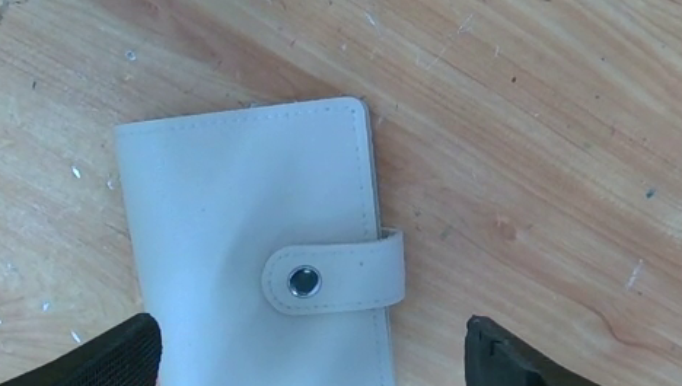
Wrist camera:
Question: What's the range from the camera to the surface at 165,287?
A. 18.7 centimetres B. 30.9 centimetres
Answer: A.

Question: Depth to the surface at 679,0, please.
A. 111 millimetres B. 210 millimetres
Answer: B.

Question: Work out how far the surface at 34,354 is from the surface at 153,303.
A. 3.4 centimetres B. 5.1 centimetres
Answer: B.

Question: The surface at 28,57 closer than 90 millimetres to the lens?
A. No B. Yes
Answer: A.

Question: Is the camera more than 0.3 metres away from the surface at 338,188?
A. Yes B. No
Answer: B.

